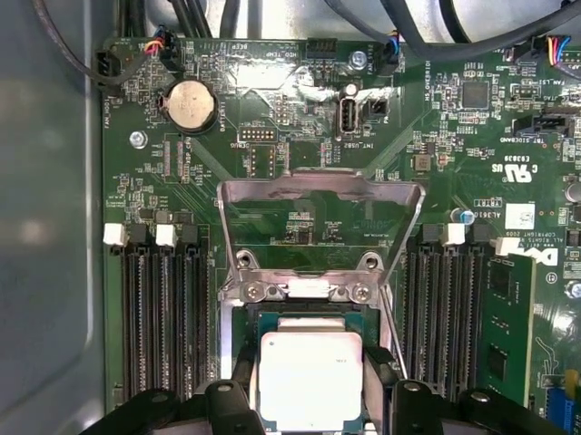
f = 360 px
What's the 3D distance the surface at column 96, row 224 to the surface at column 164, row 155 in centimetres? That's roughly 4.2 cm.
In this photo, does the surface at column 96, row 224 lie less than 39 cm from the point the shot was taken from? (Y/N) Y
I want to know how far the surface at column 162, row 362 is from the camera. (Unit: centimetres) The surface at column 162, row 362 sits about 16.1 cm away.
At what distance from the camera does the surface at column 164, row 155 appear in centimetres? The surface at column 164, row 155 sits about 15.8 cm away.
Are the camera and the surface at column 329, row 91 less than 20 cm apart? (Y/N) Y
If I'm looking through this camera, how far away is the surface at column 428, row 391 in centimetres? 10.6 cm, roughly.
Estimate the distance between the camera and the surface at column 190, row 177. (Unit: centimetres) Maybe 15.9 cm.
